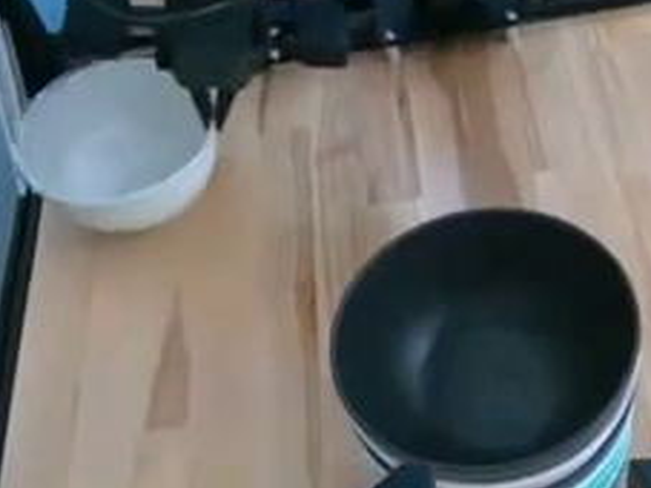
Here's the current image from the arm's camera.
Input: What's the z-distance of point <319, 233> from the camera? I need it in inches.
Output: 29.5 in
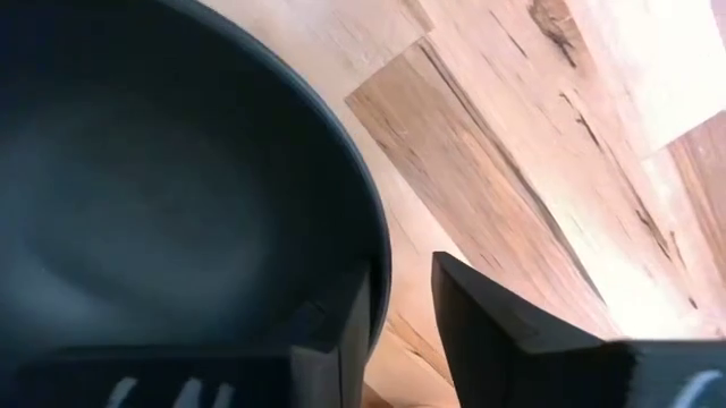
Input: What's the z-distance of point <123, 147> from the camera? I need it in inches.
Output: 5.2 in
